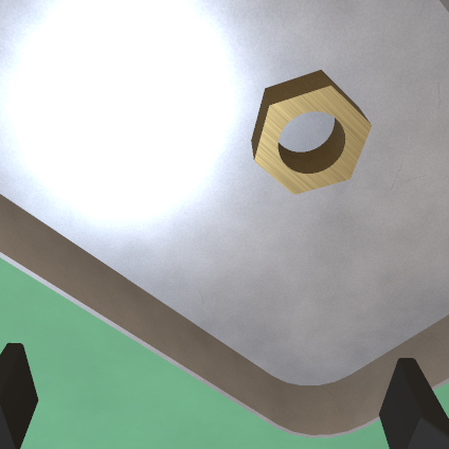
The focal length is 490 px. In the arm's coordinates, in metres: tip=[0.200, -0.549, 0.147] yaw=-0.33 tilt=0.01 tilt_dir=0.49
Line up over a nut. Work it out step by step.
Nut: at (320, 159)
Going straight down, the gripper lands at: (211, 184)
Offset right in the image ≈ 0.043 m
Offset up in the image ≈ 0.019 m
Image right, in the arm's axes = (cos(yaw), sin(yaw)) = (cos(-0.33), sin(-0.33)) = (0.946, -0.324)
Image up, in the arm's axes = (-sin(yaw), cos(yaw)) = (0.324, 0.946)
Move = offset right * image right + offset up * image up = 0.043 * (0.946, -0.324) + 0.019 * (0.324, 0.946) = (0.047, 0.004) m
Target = tip + move = (0.200, -0.549) + (0.047, 0.004) = (0.247, -0.545) m
Distance to move = sqrt(0.047^2 + 0.004^2) = 0.047 m
Lined up before moving (within 0.02 m)? 0.047 >= 0.02, so no
